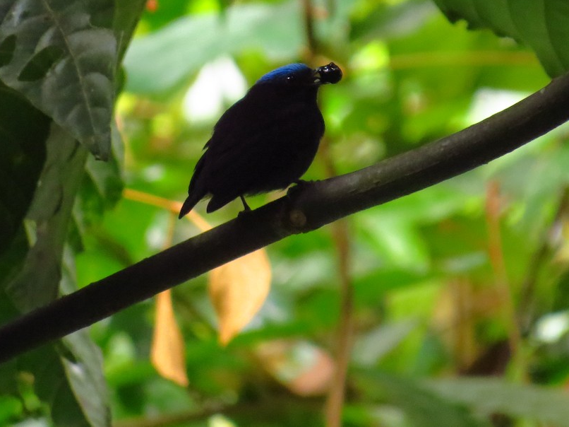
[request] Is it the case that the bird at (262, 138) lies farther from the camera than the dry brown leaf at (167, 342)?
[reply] no
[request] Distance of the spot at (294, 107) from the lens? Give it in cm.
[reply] 53.8
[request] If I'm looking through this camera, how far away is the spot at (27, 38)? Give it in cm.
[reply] 43.2
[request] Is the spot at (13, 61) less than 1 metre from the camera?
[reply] yes
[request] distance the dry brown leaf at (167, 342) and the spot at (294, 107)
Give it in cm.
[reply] 16.1
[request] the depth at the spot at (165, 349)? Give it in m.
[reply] 0.632
